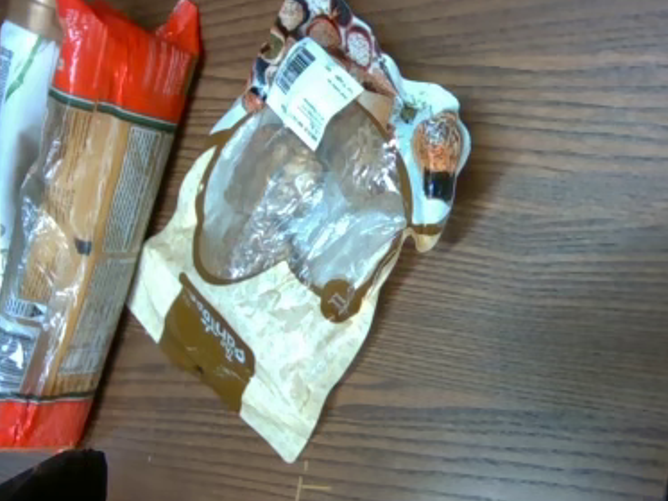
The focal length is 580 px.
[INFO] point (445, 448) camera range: 29.3cm
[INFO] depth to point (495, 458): 28.1cm
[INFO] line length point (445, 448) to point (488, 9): 21.8cm
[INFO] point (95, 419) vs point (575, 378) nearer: Point (575, 378)
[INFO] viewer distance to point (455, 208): 28.4cm
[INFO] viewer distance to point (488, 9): 27.3cm
